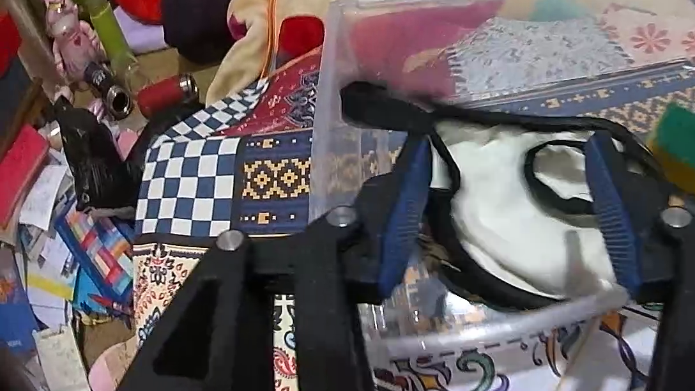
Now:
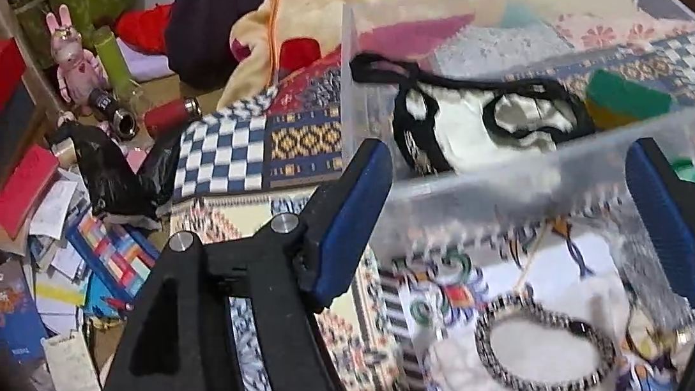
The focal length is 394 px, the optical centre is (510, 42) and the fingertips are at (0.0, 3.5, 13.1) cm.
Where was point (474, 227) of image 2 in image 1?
[499, 323]
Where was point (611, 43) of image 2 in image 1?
[670, 53]
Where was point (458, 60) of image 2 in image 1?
[484, 61]
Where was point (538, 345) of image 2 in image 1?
out of view
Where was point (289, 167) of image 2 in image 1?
[262, 212]
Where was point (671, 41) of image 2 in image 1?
out of view
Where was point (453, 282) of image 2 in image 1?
out of view
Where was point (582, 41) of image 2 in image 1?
[631, 44]
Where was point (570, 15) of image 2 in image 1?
[615, 8]
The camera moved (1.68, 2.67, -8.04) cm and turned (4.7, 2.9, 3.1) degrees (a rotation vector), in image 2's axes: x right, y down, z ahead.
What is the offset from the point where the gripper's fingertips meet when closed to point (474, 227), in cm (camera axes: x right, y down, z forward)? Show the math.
Same point in image 1: (499, 323)
Lens distortion: too large to triangulate
Depth ≈ 19.2 cm
Right of the camera ≈ -1.9 cm
Down from the camera ≈ 9.8 cm
From the fingertips = (right, down, depth) − fingertips = (-1.9, 9.8, 19.2) − (0.0, 3.5, 13.1) = (-1.9, 6.3, 6.1) cm
Is that point where the fingertips would close? no
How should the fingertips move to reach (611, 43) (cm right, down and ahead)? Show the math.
Same point in image 1: (670, 53)
Lens distortion: too large to triangulate
Depth ≈ 36.7 cm
Right of the camera ≈ 9.6 cm
Down from the camera ≈ 0.0 cm
From the fingertips = (right, down, depth) − fingertips = (9.6, 0.0, 36.7) − (0.0, 3.5, 13.1) = (9.6, -3.5, 23.6) cm
Is that point where the fingertips would close? no
